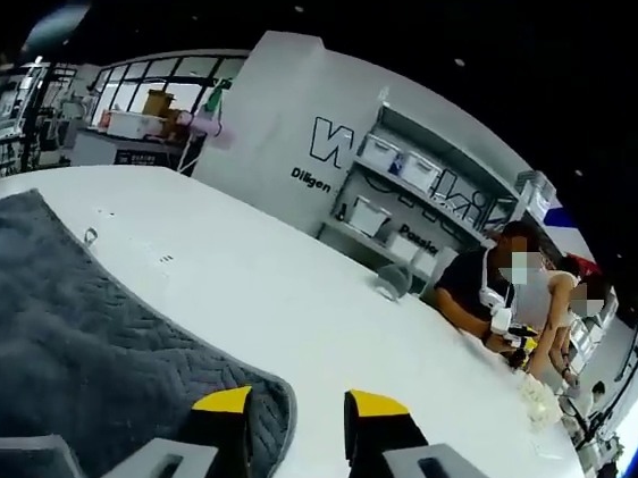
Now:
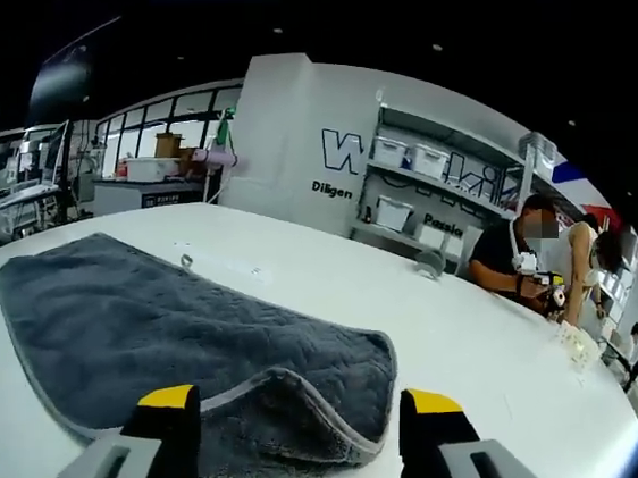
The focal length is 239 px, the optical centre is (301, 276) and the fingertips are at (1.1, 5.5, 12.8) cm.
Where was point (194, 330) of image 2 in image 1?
[44, 336]
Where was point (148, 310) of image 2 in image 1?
[18, 298]
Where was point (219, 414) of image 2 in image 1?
[53, 454]
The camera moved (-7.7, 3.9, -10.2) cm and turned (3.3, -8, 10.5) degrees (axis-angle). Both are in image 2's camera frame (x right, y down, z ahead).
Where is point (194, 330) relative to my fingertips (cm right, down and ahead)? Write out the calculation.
Same point in image 1: (44, 336)
Lens distortion: too large to triangulate
Depth ~ 24.4 cm
Right of the camera ~ -11.9 cm
Down from the camera ~ 6.1 cm
Offset = (right, down, depth) - fingertips = (-11.9, 6.1, 24.4) - (1.1, 5.5, 12.8) = (-13.0, 0.6, 11.6) cm
Is that point where the fingertips would close? no
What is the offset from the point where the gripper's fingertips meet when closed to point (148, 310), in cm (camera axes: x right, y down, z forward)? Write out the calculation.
Same point in image 1: (18, 298)
Lens distortion: too large to triangulate
Depth ~ 25.4 cm
Right of the camera ~ -19.2 cm
Down from the camera ~ 4.3 cm
Offset = (right, down, depth) - fingertips = (-19.2, 4.3, 25.4) - (1.1, 5.5, 12.8) = (-20.3, -1.2, 12.6) cm
Is that point where the fingertips would close? no
